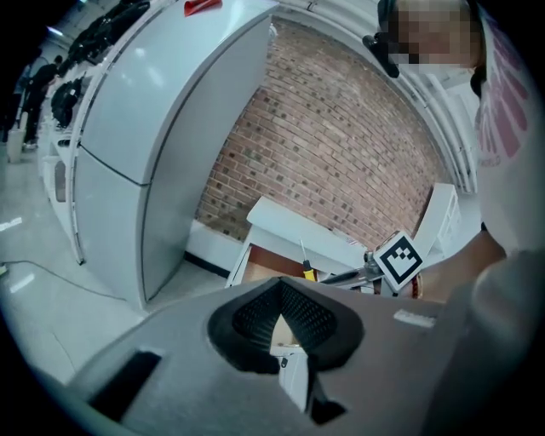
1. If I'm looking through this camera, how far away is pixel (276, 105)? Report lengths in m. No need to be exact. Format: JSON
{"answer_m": 0.76}
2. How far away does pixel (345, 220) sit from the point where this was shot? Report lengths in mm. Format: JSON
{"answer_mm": 1010}
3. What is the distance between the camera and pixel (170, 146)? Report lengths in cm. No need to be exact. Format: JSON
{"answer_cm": 31}
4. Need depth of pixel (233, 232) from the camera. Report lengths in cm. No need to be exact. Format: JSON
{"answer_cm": 96}
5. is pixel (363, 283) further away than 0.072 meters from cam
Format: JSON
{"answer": true}
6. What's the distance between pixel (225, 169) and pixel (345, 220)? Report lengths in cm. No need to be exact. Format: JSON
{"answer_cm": 102}
